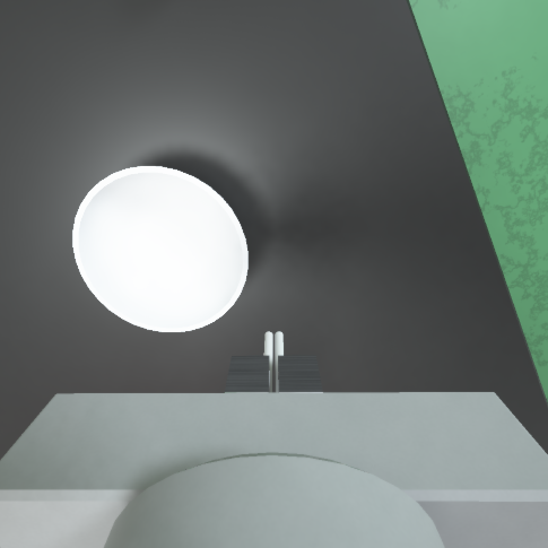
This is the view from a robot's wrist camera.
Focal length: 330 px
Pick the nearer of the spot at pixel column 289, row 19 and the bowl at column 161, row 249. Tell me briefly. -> It's the spot at pixel column 289, row 19.
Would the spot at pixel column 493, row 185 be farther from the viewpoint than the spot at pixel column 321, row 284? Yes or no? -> Yes.
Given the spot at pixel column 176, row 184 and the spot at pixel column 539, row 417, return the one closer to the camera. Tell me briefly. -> The spot at pixel column 176, row 184 is closer to the camera.
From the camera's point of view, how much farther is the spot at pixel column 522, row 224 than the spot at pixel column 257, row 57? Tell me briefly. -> It's 0.675 m farther away.
